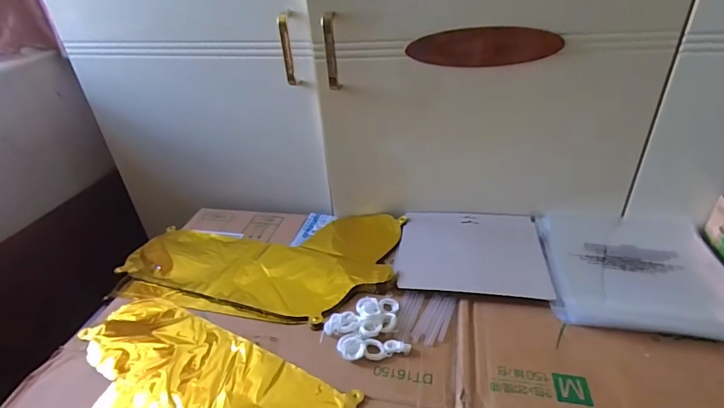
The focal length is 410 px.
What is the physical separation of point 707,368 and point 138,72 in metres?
1.086

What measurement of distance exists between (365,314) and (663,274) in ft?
1.277

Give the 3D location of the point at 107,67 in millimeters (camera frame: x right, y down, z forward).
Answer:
(-526, -282, 854)

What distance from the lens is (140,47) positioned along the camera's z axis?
904mm

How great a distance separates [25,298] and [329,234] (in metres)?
0.621

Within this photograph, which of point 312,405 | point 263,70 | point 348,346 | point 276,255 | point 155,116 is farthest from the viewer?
point 263,70

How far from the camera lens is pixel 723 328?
460 mm

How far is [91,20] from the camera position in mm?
820

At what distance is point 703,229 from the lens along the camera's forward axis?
24.18 inches

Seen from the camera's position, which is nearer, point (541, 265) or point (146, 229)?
point (541, 265)

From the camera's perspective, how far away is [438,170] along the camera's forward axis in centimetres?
72.4

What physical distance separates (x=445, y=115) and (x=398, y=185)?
14.2cm

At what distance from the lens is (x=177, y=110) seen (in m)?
1.008

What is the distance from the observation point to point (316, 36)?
0.569 m

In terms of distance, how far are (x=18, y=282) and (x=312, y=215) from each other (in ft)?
1.924

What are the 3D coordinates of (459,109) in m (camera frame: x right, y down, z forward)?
(0.161, -0.156, 0.683)

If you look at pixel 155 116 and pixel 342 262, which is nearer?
pixel 342 262

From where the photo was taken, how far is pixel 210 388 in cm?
44.3

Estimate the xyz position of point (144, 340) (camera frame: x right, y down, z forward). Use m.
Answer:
(-0.269, 0.169, 0.511)

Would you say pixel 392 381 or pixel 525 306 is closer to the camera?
pixel 392 381

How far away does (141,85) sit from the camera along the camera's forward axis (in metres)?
0.928

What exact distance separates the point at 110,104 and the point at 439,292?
2.598 feet

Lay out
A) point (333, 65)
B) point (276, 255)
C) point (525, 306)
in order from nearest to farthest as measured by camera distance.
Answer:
point (525, 306)
point (333, 65)
point (276, 255)
